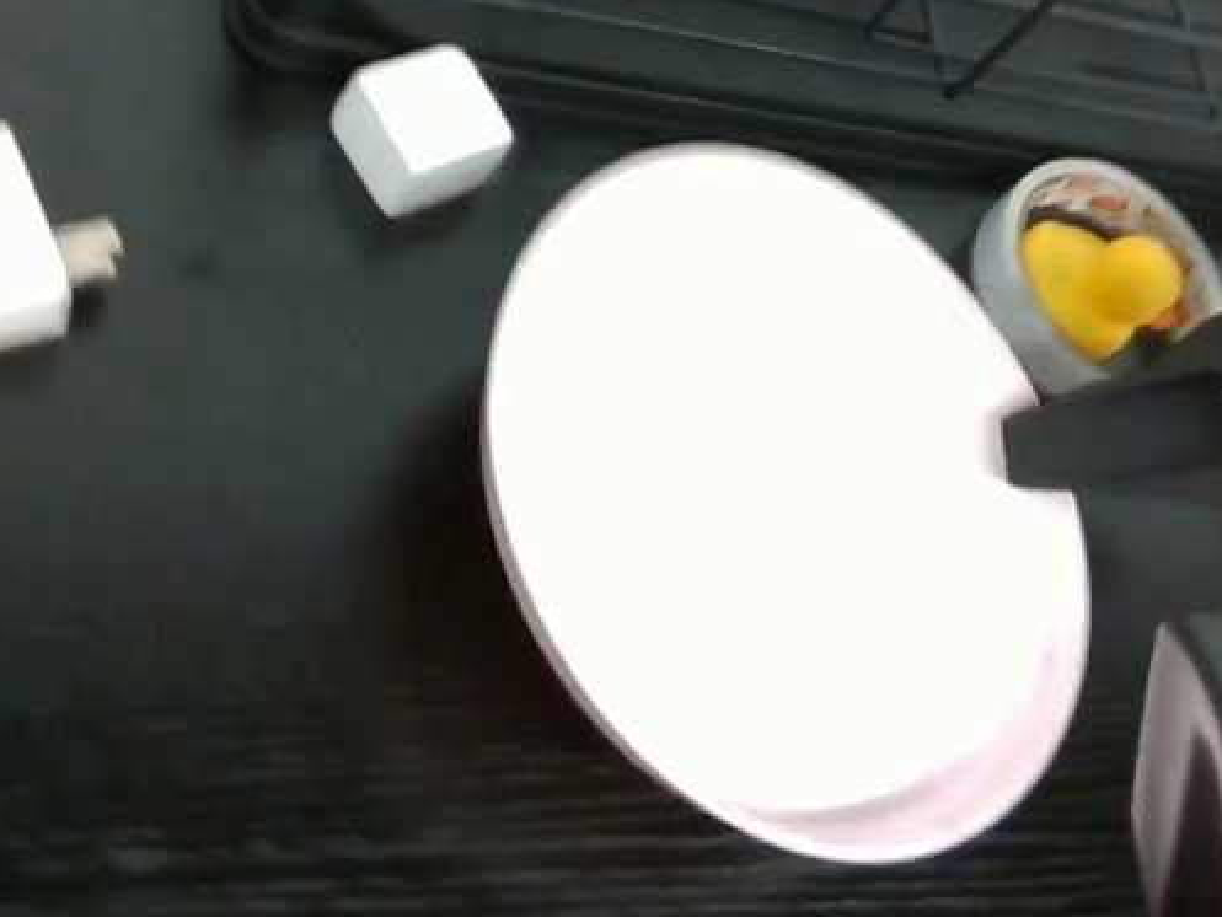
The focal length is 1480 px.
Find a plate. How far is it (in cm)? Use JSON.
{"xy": [773, 502], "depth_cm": 39.4}
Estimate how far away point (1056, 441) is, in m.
0.42
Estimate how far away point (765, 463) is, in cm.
39.9
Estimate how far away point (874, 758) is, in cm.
36.3
